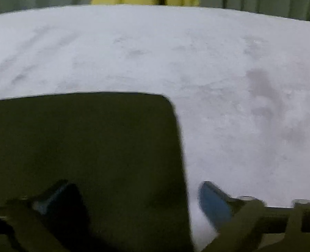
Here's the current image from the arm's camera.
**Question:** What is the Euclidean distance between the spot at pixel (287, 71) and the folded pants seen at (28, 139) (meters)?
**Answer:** I get 0.240 meters.

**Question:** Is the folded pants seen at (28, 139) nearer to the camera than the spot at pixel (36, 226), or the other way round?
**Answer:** The spot at pixel (36, 226) is closest.

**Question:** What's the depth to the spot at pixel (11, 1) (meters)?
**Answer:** That's 0.957 meters.

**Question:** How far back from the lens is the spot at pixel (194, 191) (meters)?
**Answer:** Roughly 0.152 meters.

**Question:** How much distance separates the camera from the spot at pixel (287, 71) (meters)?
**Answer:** Close to 0.234 meters.

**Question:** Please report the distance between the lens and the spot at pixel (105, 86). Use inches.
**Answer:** Estimated at 8.8 inches.

